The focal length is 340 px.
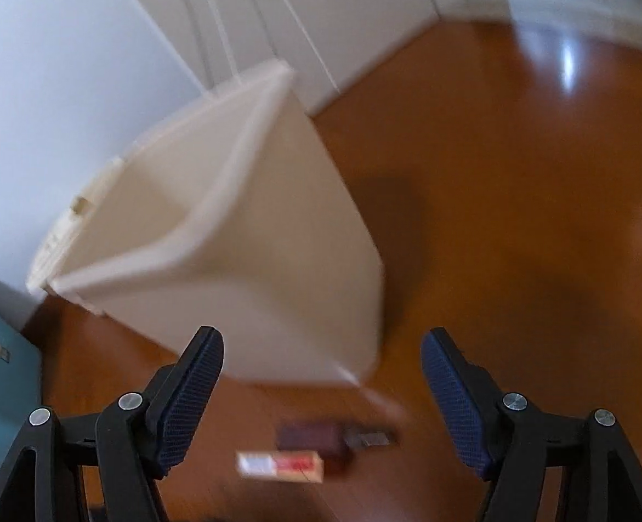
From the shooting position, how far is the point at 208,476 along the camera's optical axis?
348 mm

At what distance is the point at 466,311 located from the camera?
1.096ft

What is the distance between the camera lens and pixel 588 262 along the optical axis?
287 mm

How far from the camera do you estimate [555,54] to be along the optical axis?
0.499 metres

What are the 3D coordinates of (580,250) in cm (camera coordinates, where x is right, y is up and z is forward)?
(29.1, 0.8, 29.9)

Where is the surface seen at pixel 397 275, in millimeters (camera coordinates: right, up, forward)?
(91, -18, 400)

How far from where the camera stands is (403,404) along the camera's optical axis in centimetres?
30.9

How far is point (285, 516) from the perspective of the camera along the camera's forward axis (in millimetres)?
284

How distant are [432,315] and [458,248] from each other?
89 mm

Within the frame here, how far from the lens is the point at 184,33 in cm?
49.6

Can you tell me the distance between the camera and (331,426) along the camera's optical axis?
12.27 inches

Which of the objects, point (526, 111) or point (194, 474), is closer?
point (194, 474)

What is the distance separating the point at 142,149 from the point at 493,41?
811 mm

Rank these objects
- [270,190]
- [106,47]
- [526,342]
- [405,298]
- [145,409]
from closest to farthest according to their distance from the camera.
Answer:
1. [145,409]
2. [270,190]
3. [526,342]
4. [405,298]
5. [106,47]

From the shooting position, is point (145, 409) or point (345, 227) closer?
point (145, 409)

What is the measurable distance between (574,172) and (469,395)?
0.433 metres

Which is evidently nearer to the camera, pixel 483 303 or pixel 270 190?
pixel 270 190

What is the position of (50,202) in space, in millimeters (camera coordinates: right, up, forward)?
(-752, 153, 708)

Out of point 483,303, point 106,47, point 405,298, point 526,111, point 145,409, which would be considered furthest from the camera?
point 106,47

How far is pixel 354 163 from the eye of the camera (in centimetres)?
56.8

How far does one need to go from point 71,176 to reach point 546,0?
1560 millimetres

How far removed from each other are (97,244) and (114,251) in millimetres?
23

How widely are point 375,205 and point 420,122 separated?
0.207 meters
